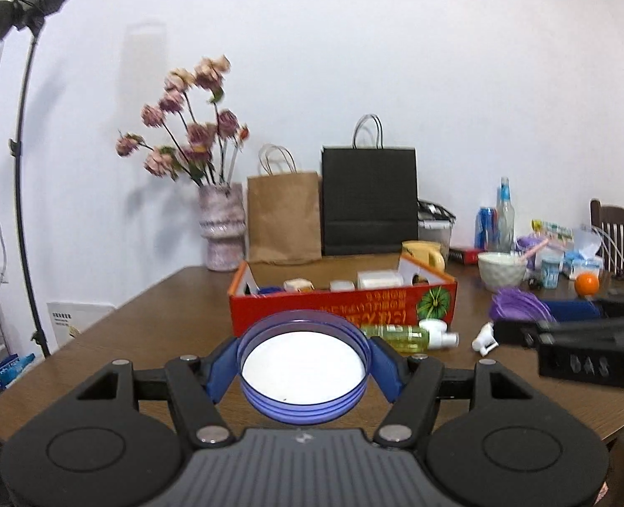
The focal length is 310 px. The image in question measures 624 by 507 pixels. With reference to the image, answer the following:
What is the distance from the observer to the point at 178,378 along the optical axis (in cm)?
8.2

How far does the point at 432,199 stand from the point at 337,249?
347mm

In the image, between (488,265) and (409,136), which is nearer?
(488,265)

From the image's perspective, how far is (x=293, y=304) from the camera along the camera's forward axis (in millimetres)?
394

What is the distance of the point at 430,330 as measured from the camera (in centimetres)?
37.1

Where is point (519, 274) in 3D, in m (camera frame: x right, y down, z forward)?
(0.429, 0.038, 0.539)

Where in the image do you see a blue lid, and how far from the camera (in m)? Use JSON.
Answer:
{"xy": [305, 365], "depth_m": 0.133}

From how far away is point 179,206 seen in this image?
0.913m

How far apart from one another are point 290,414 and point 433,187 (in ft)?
2.951

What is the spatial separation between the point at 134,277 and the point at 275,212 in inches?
22.05

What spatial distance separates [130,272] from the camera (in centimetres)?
95.5

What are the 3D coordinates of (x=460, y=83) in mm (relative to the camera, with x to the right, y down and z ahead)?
(476, -550, 815)

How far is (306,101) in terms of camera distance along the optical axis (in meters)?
0.845

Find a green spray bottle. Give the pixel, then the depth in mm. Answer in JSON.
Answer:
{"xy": [402, 335], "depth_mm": 363}

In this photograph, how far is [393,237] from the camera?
79.9 cm

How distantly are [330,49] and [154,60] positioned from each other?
1.949 ft

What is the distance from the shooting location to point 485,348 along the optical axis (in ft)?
1.114

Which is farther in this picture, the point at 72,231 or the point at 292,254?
the point at 72,231

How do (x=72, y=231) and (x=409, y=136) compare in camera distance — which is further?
(x=72, y=231)
